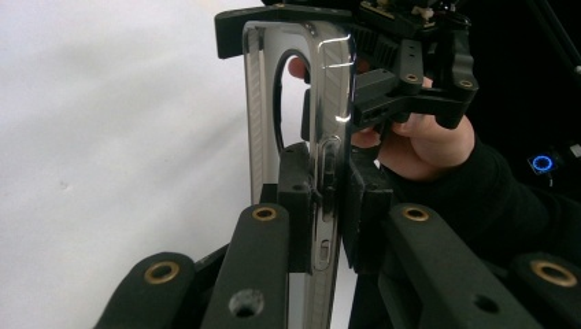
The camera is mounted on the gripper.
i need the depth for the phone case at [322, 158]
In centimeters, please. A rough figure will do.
roughly 9 cm
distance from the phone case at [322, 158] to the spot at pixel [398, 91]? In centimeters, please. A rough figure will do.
roughly 7 cm
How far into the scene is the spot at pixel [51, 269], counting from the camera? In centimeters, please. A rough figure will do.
roughly 15 cm
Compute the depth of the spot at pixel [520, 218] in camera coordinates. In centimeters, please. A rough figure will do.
roughly 30 cm
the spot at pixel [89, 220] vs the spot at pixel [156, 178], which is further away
the spot at pixel [156, 178]
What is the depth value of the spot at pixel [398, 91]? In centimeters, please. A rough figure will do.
roughly 13 cm
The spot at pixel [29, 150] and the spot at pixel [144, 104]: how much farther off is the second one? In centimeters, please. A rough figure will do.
roughly 7 cm
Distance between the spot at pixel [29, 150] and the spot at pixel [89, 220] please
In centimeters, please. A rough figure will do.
roughly 5 cm
